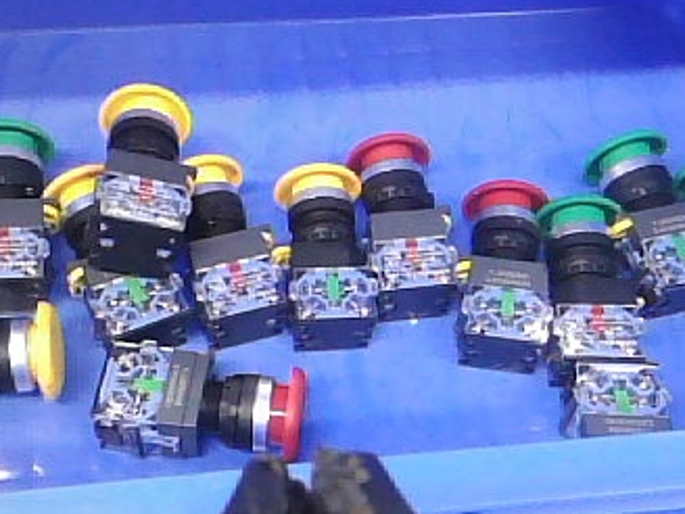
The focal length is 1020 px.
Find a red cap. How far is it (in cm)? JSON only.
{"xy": [391, 145], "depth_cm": 45.1}
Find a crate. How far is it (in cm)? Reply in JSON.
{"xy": [516, 3], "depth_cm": 53.2}
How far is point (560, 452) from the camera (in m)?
0.240
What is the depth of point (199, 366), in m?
0.387
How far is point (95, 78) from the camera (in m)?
0.495
